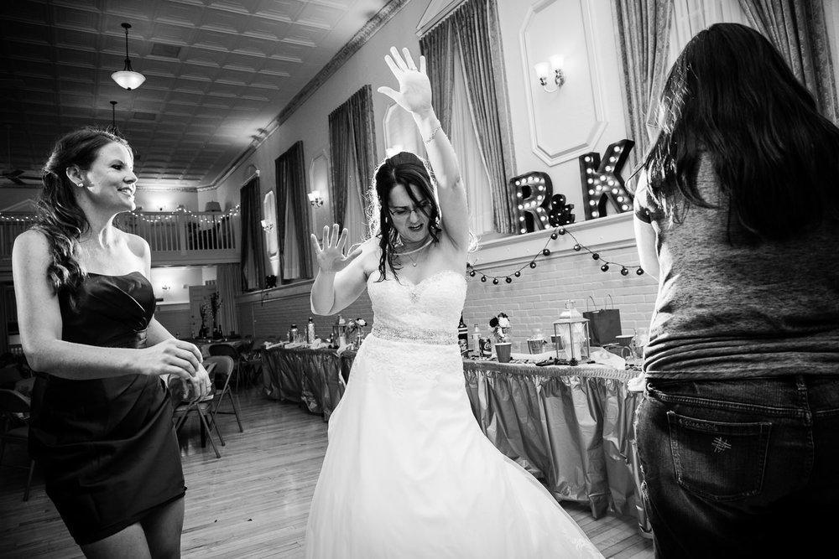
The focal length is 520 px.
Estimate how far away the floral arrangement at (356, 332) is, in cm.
621.5
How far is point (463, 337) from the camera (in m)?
4.488
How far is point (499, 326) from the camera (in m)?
4.035
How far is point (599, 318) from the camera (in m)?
3.754
